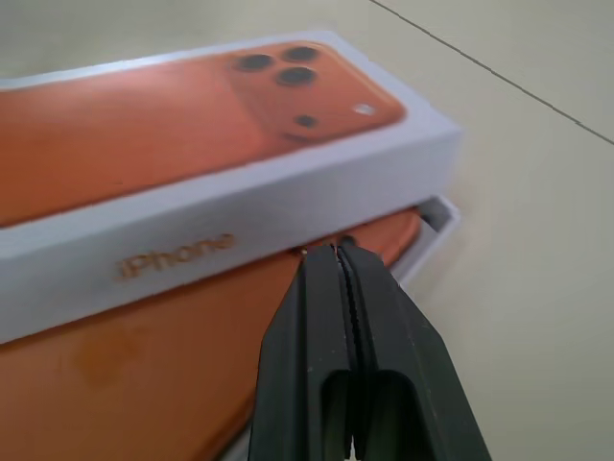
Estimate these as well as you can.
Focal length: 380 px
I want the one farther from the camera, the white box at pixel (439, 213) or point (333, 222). The white box at pixel (439, 213)
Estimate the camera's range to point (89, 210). Approximately 9.4 cm
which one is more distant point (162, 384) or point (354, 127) Point (354, 127)
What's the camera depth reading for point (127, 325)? Approximately 10.2 cm
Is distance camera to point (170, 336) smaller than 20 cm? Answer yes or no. Yes
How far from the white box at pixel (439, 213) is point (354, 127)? Approximately 4.9 cm
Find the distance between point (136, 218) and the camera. Approximately 9.3 cm
